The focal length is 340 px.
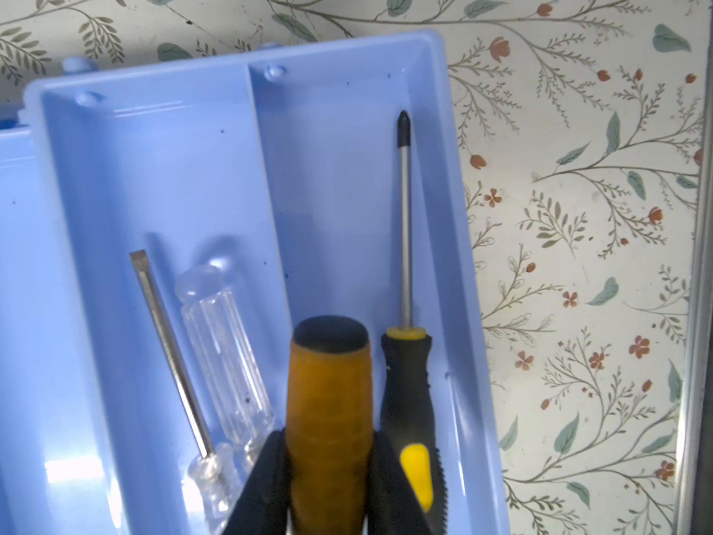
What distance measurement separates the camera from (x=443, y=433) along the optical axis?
5.53 inches

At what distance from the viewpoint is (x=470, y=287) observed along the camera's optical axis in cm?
12.1

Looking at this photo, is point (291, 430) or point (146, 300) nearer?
point (291, 430)

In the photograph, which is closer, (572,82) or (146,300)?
(146,300)

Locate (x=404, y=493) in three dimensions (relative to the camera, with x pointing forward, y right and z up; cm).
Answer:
(7.2, 0.9, -4.3)

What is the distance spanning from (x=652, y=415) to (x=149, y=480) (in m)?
0.350

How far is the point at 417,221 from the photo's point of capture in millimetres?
133

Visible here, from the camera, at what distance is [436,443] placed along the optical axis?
0.127 m

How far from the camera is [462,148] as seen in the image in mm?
247

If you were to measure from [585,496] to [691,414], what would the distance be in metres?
0.106

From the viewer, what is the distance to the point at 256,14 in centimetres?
21.6

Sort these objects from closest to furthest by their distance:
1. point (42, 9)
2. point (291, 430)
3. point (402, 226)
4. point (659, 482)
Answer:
point (291, 430), point (402, 226), point (42, 9), point (659, 482)

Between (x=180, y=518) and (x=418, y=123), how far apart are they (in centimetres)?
15.9

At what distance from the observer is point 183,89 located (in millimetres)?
104

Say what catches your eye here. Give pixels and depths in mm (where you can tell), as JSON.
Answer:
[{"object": "black-and-yellow screwdriver", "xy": [409, 380], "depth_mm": 124}, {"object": "clear handle", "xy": [222, 348]}, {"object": "flat-blade screwdriver", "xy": [175, 348], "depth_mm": 113}]

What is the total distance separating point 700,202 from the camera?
28.3 cm

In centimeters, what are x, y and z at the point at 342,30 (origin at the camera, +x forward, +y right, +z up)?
(22.6, -1.0, 15.0)

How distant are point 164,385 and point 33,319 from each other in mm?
76
